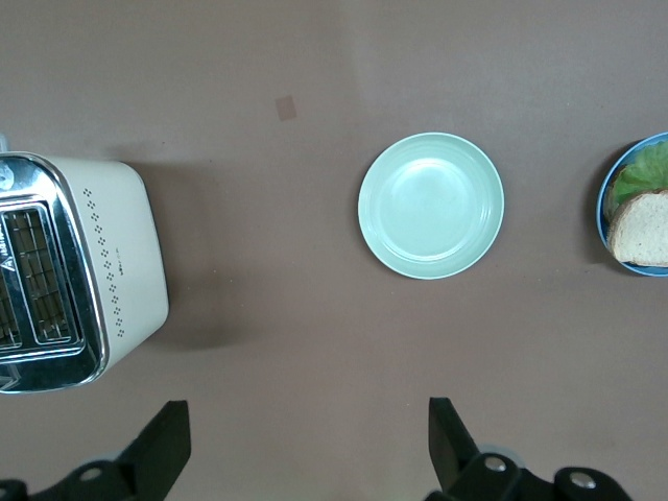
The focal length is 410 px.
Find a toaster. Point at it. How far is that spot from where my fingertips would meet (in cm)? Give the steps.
Where the fingertips would meet: at (311, 407), depth ≈ 16.4 cm
Toaster: at (73, 271), depth ≈ 40.7 cm
Ahead = object depth - fingertip depth = 40.7 - 16.4 = 24.3 cm
Right of the fingertips ≈ -25.7 cm
Down from the fingertips ≈ -4.5 cm
Straight-line distance = √(ahead² + right² + down²) = √(24.3² + (-25.7)² + (-4.5)²) = 35.7 cm
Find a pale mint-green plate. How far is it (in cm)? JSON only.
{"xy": [430, 205], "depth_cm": 56.7}
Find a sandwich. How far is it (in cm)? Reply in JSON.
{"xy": [642, 229], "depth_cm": 52.3}
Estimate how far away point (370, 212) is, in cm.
56.1
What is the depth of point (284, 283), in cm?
59.5
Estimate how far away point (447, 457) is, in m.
0.123
